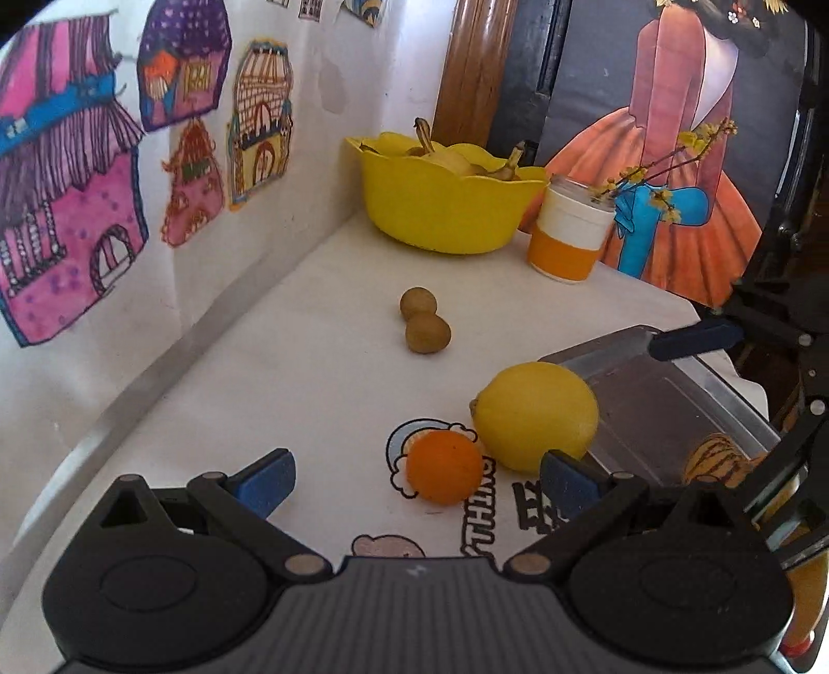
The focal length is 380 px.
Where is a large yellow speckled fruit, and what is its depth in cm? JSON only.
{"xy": [537, 408], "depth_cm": 15.9}
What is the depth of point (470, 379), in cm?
23.5
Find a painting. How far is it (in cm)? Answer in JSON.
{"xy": [174, 73], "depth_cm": 9.9}
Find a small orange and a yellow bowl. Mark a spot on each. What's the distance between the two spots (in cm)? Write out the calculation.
Small orange: pixel (444, 464), depth ≈ 15.4 cm
Yellow bowl: pixel (418, 202), depth ≈ 32.0 cm
Offset in the image plane ≈ 18.2 cm
Depth offset = 32.0 − 15.4 = 16.6 cm
Straight-line distance = √(offset in the image plane² + depth offset²) = √(18.2² + 16.6²) = 24.6 cm
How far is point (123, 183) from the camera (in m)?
0.102
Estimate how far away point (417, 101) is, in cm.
42.4
